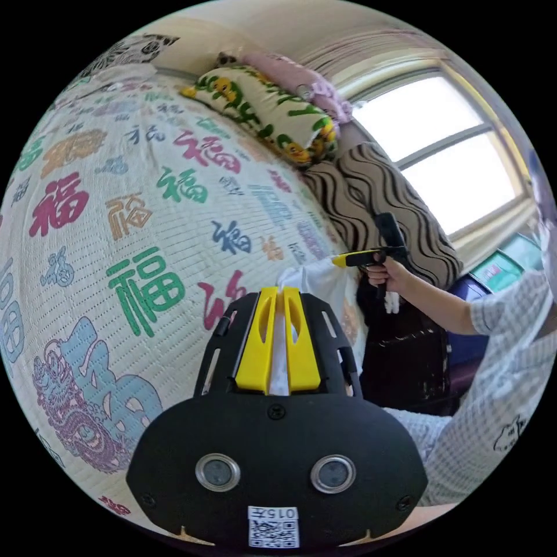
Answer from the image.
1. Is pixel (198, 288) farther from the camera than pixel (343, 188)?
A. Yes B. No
B
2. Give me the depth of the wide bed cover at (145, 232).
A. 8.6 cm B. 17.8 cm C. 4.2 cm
B
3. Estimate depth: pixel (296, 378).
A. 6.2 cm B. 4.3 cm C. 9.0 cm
A
